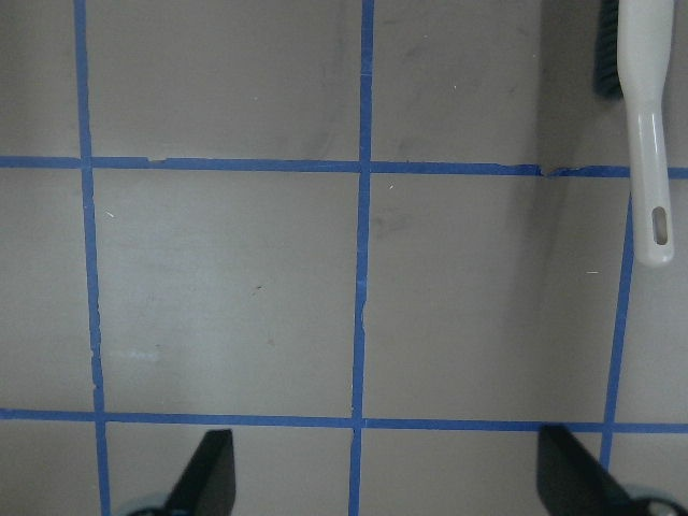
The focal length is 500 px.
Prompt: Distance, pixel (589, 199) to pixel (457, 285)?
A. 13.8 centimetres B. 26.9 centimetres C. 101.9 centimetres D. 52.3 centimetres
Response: A. 13.8 centimetres

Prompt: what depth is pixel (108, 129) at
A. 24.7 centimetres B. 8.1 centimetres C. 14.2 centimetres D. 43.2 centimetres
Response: D. 43.2 centimetres

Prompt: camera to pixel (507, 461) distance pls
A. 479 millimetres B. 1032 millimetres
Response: A. 479 millimetres

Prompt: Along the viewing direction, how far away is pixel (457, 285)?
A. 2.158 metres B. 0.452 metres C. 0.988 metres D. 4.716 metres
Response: B. 0.452 metres

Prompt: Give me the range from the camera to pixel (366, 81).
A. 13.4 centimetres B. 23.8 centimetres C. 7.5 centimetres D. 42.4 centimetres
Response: D. 42.4 centimetres

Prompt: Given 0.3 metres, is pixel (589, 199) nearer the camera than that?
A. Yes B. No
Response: B. No

